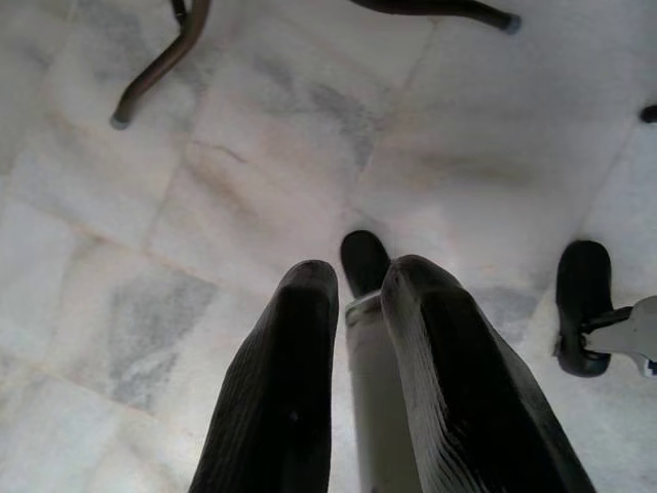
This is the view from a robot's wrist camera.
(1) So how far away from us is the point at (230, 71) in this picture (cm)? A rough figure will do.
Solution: roughly 66 centimeters
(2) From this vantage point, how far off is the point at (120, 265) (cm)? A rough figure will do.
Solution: roughly 69 centimeters
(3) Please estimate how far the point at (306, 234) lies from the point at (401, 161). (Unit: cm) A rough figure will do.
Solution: roughly 18 centimeters
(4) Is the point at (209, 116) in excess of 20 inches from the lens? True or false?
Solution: true
